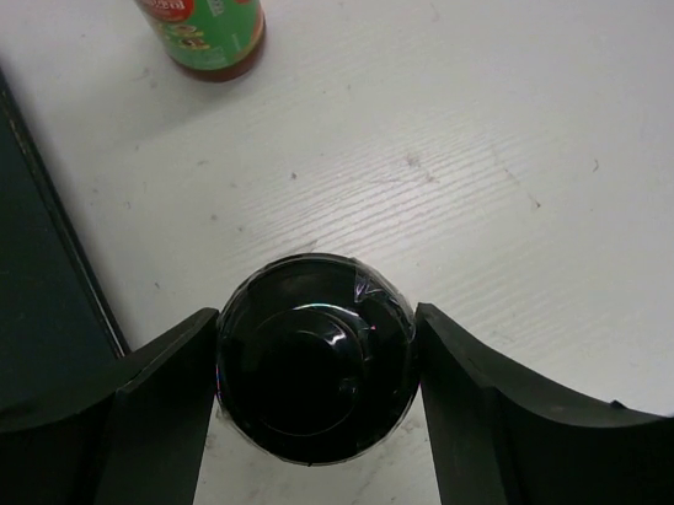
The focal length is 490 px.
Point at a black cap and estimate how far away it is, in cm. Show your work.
Location: (320, 367)
Endpoints: (318, 254), (318, 463)
Size in pixels = 463 - 254 = 209 px
Physical size ≈ 5.2 cm
Depth = focal length × physical size / size in pixels = 490 × 5.2 / 209 = 12.2 cm
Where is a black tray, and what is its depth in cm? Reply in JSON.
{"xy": [27, 324], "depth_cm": 23.8}
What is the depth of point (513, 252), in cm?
24.5
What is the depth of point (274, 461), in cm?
23.2
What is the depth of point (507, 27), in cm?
26.0
